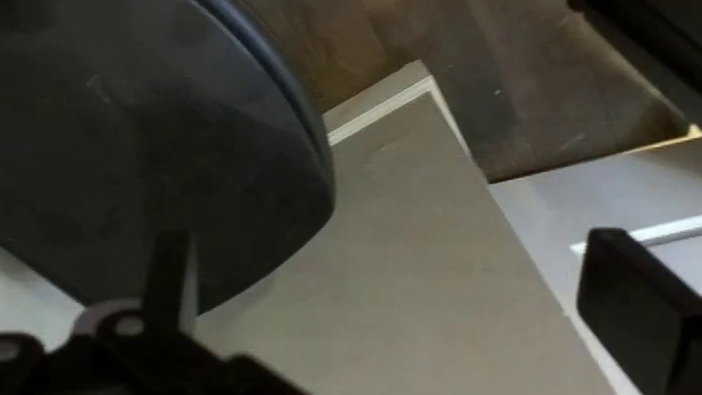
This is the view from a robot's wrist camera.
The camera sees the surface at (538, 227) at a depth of 4.8ft.
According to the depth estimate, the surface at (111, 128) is 1.9ft from the camera.
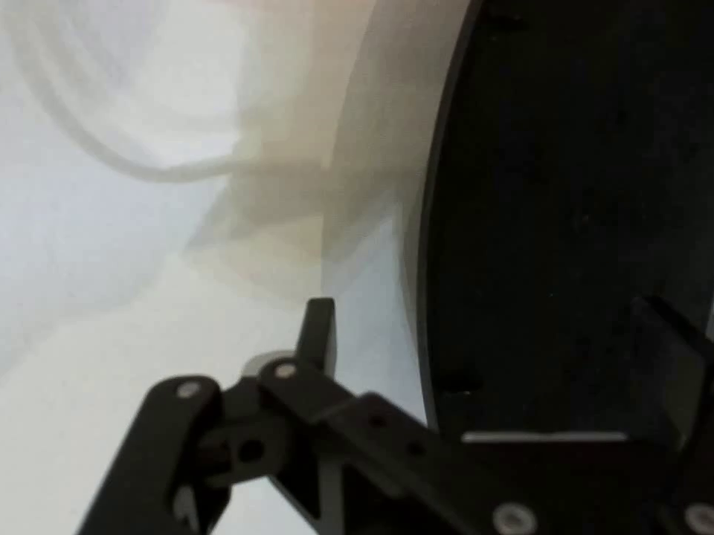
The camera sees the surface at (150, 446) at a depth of 0.3ft.
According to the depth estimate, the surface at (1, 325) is 0.7ft from the camera.
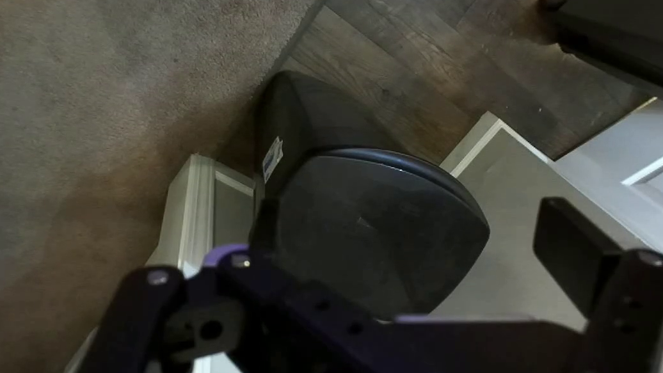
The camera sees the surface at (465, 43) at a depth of 4.3ft.
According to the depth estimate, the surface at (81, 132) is 3.8ft from the camera.
